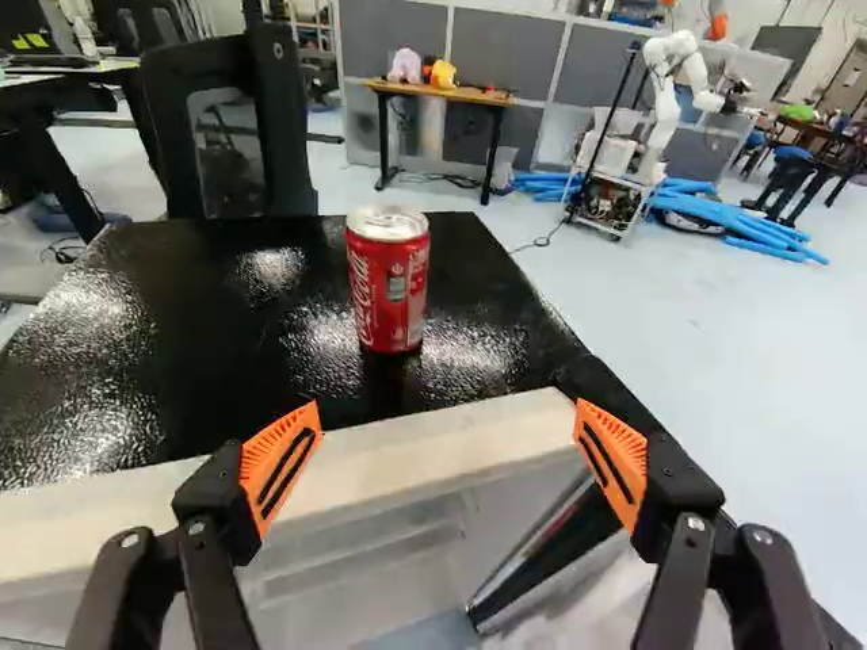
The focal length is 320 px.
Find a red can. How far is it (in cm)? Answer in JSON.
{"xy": [389, 236], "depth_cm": 20.6}
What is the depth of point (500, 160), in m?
2.728
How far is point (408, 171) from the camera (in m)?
3.091
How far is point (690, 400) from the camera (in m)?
1.387
